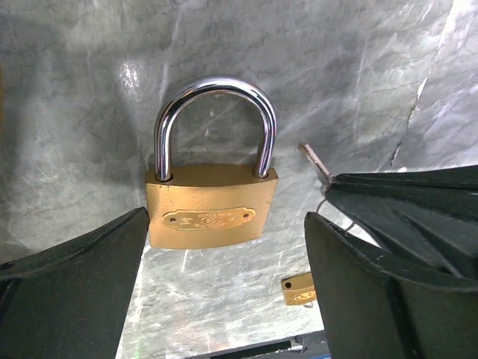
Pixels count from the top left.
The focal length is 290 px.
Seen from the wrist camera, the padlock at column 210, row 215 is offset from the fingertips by 0.3 inches left.
